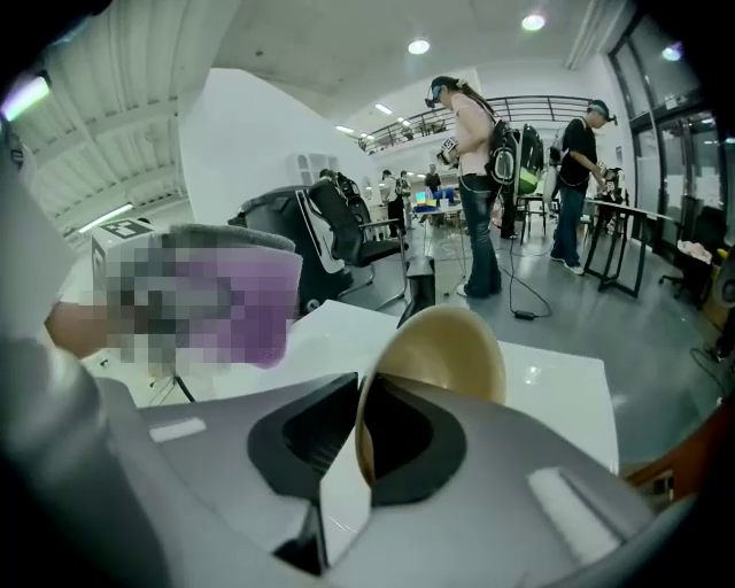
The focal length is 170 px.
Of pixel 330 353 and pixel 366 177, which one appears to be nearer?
pixel 330 353

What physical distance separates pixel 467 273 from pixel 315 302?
5.084 feet

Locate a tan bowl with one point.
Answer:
(443,350)

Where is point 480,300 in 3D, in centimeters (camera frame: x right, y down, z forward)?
(93.7, 10.0, 122.8)

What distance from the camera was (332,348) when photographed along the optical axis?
40.0cm

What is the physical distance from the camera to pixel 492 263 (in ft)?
3.707

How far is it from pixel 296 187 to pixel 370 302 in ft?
3.788

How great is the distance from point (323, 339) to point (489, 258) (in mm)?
1244

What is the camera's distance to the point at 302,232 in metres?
1.326

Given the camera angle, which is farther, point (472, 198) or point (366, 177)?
point (366, 177)

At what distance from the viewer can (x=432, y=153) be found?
4.210m

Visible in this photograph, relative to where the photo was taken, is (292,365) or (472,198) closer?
(292,365)

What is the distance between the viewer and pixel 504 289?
125.6 cm

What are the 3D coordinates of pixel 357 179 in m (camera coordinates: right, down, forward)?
(-0.117, -2.443, 3.555)

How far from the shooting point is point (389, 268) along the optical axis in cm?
213.9

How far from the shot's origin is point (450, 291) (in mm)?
1456

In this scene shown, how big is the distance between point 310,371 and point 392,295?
4.197 feet

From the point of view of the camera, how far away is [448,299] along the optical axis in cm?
135.3
